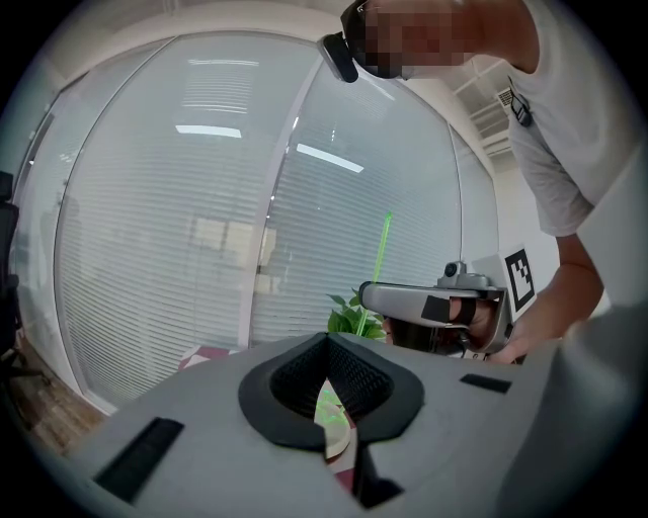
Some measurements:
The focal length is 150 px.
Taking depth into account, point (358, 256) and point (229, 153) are 0.557 meters apart.
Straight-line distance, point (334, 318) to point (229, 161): 0.568 meters.
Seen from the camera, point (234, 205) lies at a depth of 0.400 meters.
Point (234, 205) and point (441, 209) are 0.952 meters apart.
